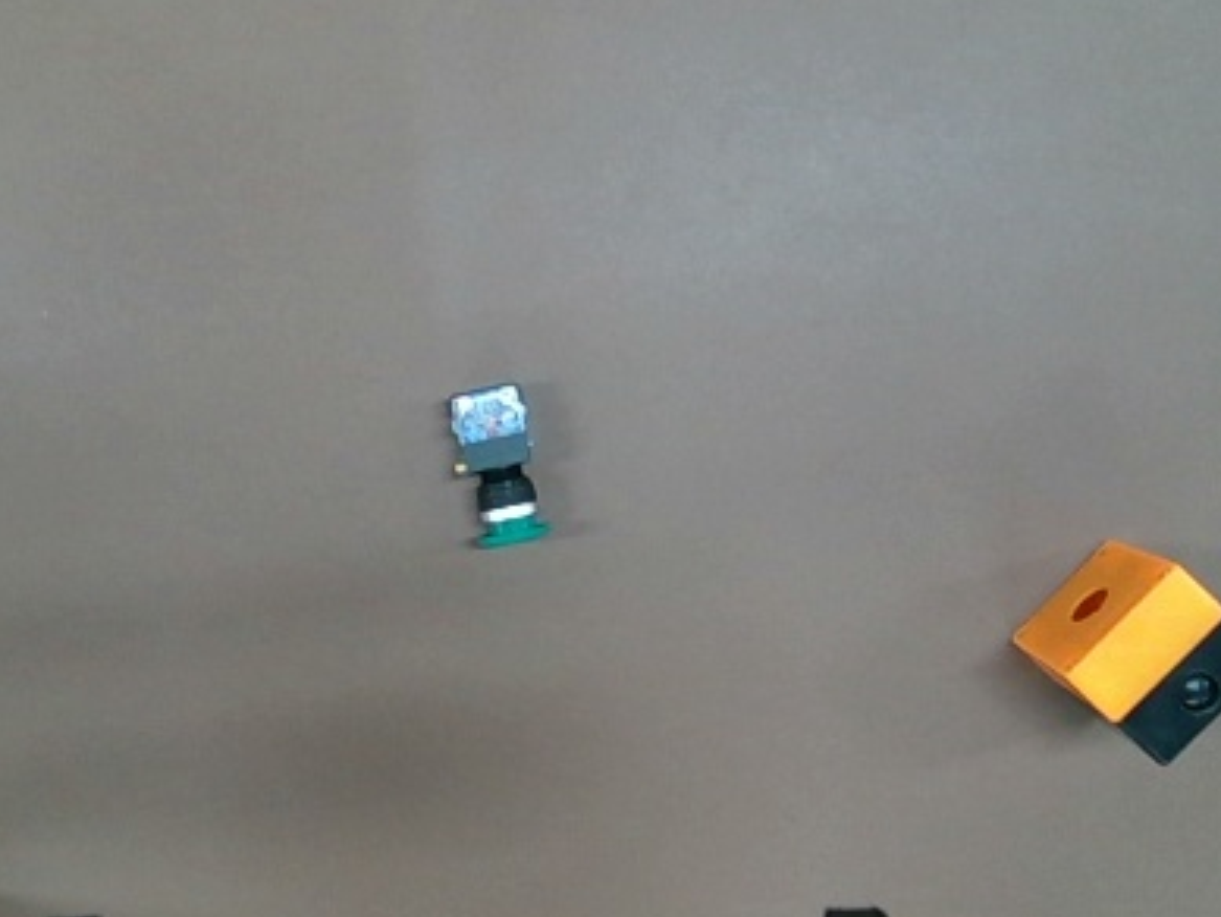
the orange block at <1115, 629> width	7.4 cm
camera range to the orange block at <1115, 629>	54.7 cm
